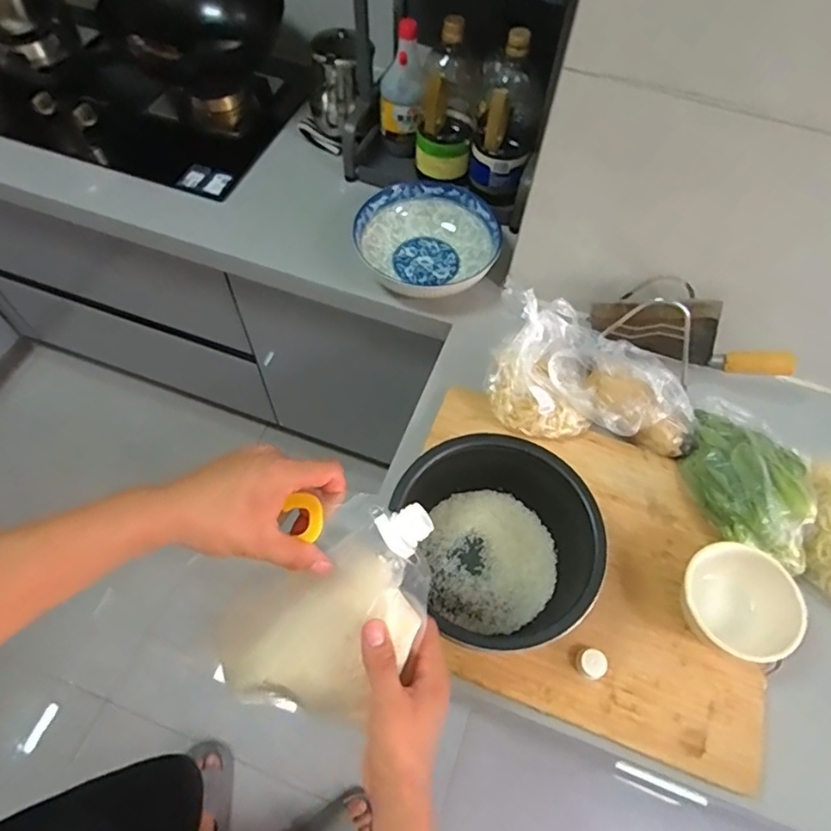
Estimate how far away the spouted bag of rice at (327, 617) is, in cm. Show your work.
Edges: (420, 504), (250, 700)
Real span ≈ 21.2 cm
Apparent span = √((420 - 250)² + (700 - 504)²) = 259 px
Focal length ≈ 570 px
Depth = focal length × real span / apparent span = 570 × 21.2 / 259 = 46.7 cm
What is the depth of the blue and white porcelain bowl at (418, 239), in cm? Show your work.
Edges: (352, 238), (503, 238)
Real span ≈ 25.1 cm
Apparent span = 503 - 352 = 151 px
Depth = focal length × real span / apparent span = 570 × 25.1 / 151 = 94.7 cm
